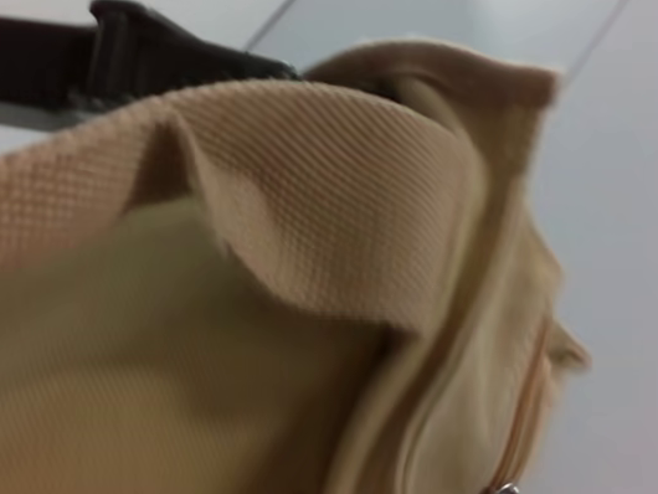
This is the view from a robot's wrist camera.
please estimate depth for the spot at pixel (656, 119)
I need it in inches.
23.6 in.

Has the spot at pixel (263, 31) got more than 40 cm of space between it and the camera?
Yep.

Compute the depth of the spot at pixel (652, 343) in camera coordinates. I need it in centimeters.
50.4 cm.

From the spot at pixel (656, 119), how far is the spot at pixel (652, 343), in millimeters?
196 mm.

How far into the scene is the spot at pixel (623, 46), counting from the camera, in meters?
0.654 m.

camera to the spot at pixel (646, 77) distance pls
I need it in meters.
0.627 m.

